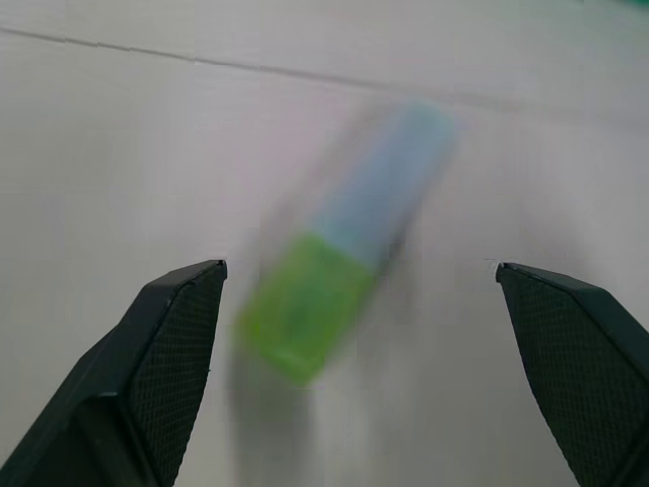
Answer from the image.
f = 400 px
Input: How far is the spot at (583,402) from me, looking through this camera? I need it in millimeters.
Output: Approx. 69 millimeters.
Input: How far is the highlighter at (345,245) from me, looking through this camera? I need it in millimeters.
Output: Approx. 137 millimeters.
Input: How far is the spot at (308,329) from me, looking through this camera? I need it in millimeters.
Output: Approx. 121 millimeters.
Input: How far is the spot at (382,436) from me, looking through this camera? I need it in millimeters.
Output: Approx. 110 millimeters.
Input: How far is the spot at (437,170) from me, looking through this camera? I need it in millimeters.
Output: Approx. 160 millimeters.
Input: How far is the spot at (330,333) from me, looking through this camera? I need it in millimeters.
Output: Approx. 122 millimeters.
